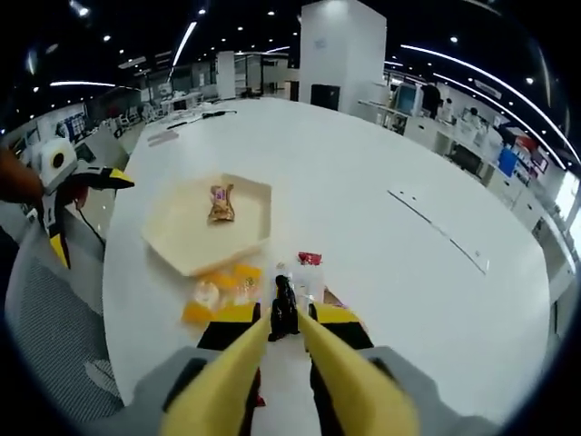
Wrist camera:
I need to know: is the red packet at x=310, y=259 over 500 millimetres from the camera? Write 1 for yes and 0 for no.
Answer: 0
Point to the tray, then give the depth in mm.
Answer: x=172, y=250, 243 millimetres
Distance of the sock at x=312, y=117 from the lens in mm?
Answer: I can't spot any sock.
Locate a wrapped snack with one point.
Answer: x=220, y=204
